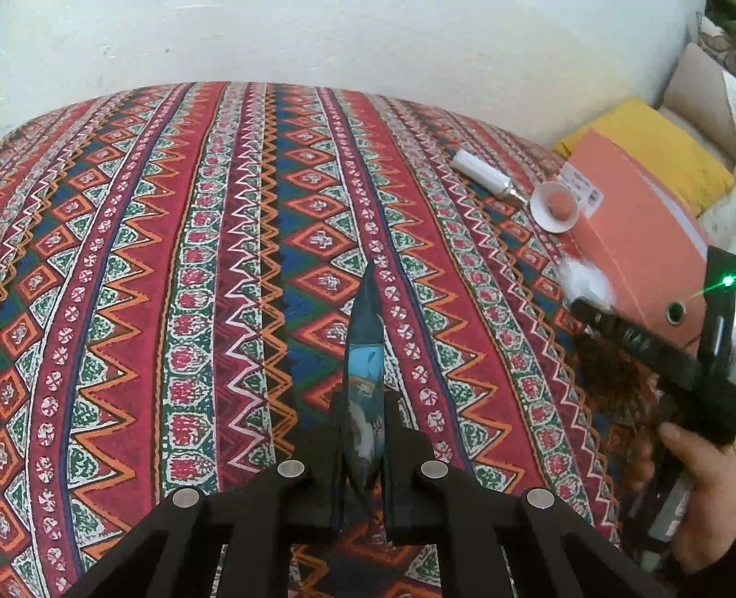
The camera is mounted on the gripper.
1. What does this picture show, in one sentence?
A dark gripper reaches over a surface covered in colorful zigzag-patterned fabric, with a few items and a hand holding a black device on the right.
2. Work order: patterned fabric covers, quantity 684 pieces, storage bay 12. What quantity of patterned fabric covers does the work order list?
The work order lists 684 pieces.
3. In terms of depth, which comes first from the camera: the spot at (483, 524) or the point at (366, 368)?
spot at (483, 524)
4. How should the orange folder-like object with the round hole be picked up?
Clear away anything resting on or against it, then grip it firmly by an edge and lift it slowly.
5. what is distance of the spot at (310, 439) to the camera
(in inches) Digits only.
3.4
